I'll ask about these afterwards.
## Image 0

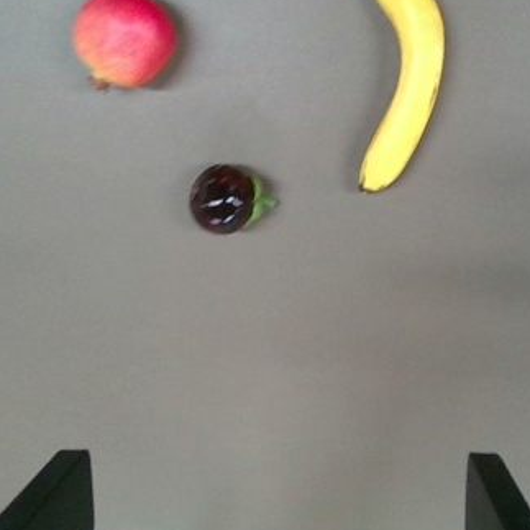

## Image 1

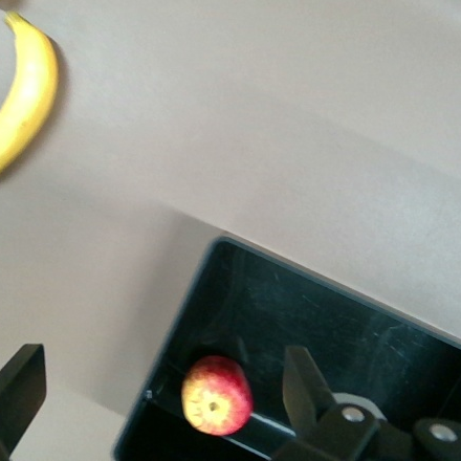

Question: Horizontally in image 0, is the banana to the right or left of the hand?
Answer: Right.

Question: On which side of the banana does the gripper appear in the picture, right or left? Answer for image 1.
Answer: Right.

